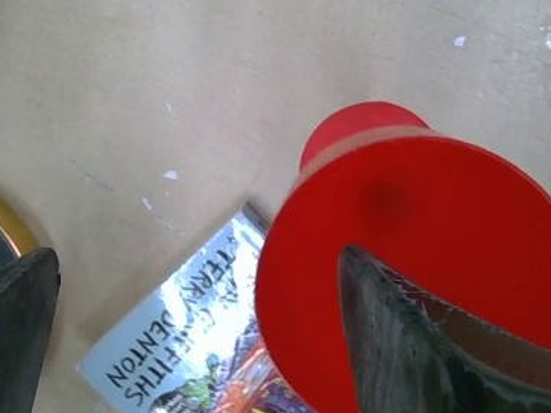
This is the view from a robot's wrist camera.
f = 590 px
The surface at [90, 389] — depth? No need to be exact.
36 cm.
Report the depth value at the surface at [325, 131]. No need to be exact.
31 cm.
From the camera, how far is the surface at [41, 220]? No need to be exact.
33 cm.
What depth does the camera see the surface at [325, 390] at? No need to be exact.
17 cm.
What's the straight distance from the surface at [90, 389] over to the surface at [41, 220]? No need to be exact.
11 cm.
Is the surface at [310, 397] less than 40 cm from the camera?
Yes.
